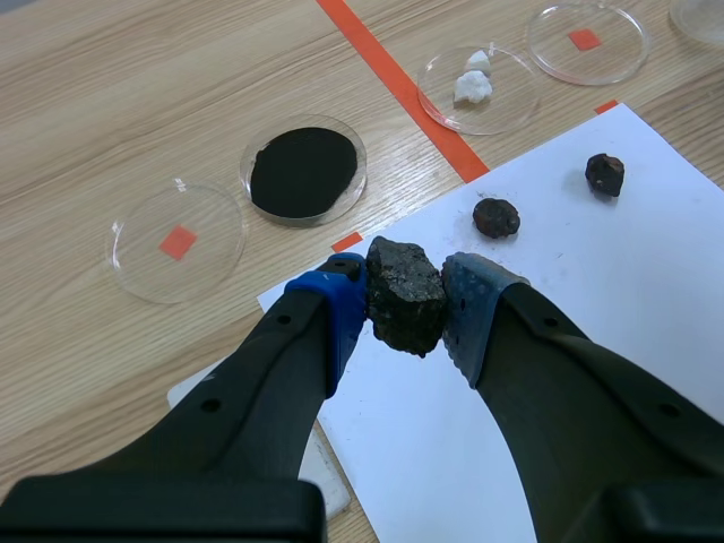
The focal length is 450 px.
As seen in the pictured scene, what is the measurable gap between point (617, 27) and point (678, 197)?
0.165 metres

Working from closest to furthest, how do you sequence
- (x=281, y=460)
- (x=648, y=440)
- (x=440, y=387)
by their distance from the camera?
(x=648, y=440)
(x=281, y=460)
(x=440, y=387)

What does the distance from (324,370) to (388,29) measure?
34.6cm

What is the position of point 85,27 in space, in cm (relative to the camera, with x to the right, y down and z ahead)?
(-25.3, -22.8, 39.7)

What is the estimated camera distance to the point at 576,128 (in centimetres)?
31.9

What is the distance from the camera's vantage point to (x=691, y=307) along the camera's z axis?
0.852ft

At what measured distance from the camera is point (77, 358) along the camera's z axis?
0.269 meters

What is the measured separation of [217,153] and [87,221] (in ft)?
0.336

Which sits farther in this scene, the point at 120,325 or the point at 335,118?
the point at 335,118

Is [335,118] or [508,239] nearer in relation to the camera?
[508,239]

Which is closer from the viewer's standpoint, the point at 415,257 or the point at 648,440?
the point at 648,440

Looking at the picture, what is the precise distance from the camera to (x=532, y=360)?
0.101m

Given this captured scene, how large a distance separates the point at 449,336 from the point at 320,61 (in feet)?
0.989

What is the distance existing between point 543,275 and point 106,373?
0.271 metres

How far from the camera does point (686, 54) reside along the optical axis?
342 mm

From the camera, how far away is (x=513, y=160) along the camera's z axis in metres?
0.310

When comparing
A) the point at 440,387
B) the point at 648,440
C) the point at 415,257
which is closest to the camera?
the point at 648,440

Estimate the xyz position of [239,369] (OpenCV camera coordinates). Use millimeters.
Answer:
(-24, 17, 86)

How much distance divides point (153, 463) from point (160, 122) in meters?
0.342

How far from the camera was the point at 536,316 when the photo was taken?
105 millimetres

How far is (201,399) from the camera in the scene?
78 mm

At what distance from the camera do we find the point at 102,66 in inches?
14.78

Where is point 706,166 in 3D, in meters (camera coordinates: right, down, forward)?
(0.232, -0.077, 0.299)
